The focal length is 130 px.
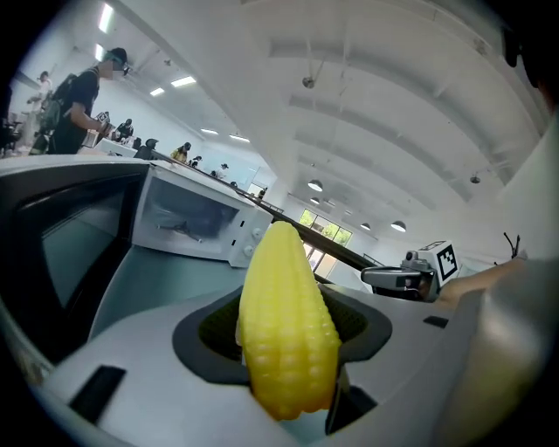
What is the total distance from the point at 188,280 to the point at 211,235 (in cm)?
23.4

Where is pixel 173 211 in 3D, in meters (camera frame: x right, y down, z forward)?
(-0.466, -0.049, 0.480)

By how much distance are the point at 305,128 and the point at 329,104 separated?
116.0cm

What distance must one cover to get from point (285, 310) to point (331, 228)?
22.758 ft

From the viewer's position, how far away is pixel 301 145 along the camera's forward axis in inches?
163.94

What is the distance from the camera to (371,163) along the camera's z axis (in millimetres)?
3302

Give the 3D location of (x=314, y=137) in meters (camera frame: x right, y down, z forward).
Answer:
(1.023, -2.643, 3.592)

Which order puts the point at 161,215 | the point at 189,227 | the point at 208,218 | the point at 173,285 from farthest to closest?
the point at 208,218 → the point at 189,227 → the point at 161,215 → the point at 173,285

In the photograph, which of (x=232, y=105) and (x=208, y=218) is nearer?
(x=208, y=218)

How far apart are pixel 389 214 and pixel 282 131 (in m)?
5.53

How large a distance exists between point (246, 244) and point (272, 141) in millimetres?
3796

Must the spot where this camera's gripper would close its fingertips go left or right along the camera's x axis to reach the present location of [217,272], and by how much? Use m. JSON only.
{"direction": "left", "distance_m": 0.221}

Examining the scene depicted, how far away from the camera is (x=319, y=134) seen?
3.36 meters

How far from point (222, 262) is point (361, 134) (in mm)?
3917

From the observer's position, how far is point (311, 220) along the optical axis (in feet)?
21.53

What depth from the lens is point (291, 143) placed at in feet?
14.05

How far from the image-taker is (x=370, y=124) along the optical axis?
7.368 feet

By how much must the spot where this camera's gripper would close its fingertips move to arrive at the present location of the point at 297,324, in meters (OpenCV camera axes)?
(0.003, 0.011, -0.038)

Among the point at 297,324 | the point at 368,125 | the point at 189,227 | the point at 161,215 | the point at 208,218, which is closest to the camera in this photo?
the point at 297,324

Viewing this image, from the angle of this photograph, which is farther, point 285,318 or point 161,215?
point 161,215

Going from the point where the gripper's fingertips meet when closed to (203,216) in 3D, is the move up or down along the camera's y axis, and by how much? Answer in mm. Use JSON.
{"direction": "up", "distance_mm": 87}

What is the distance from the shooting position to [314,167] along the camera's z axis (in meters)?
5.00

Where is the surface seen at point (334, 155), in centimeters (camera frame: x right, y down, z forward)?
(176.9, -220.2, 386.8)

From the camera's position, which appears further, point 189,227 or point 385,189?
point 385,189

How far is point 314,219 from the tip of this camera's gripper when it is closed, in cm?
667.9

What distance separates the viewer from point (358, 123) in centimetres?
241.5

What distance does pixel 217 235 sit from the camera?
0.50m
